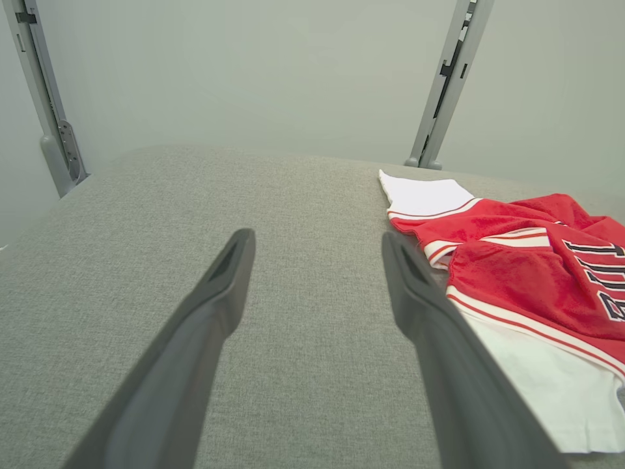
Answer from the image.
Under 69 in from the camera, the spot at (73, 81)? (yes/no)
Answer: yes
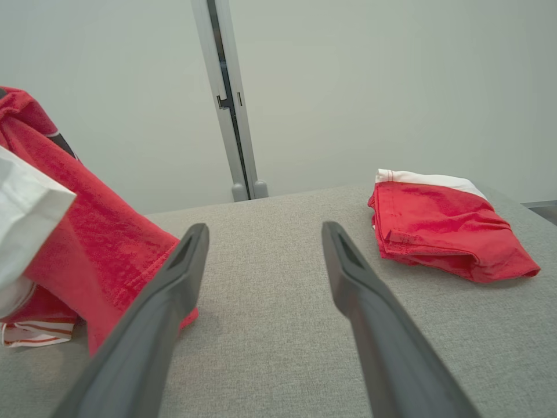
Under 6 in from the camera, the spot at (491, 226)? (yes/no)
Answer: no
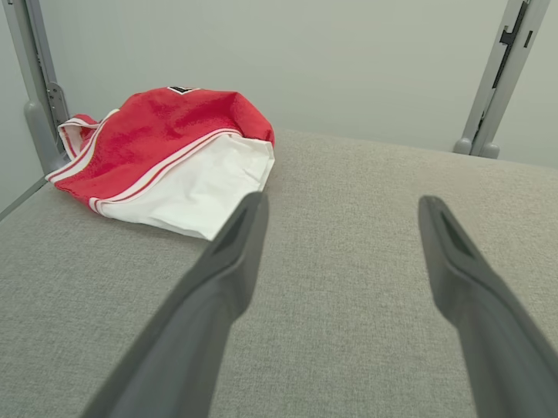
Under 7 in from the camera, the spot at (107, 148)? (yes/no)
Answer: no
